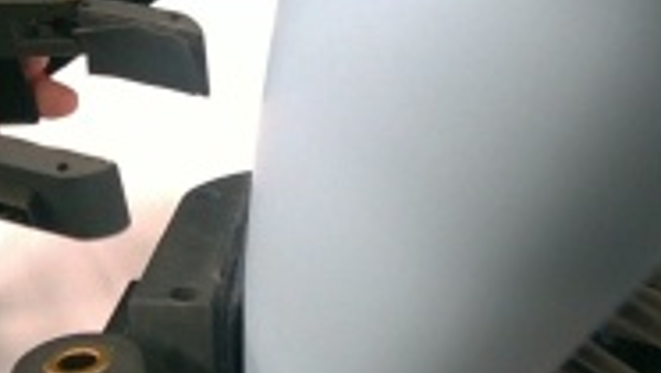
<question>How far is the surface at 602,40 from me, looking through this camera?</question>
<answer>Approximately 40 millimetres.</answer>
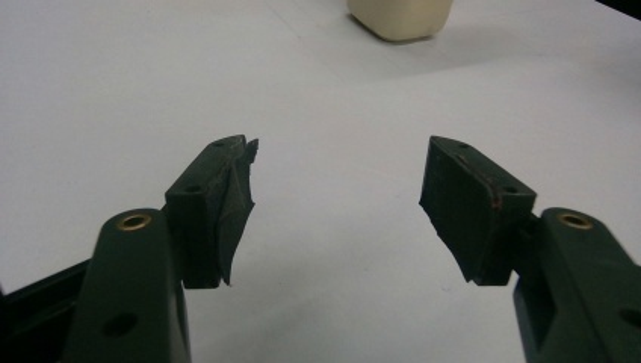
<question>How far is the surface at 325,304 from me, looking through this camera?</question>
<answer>Approximately 137 millimetres.</answer>
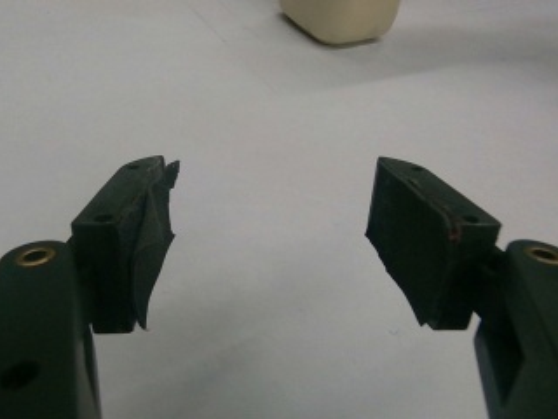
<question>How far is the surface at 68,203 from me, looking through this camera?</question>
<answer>Approximately 160 millimetres.</answer>
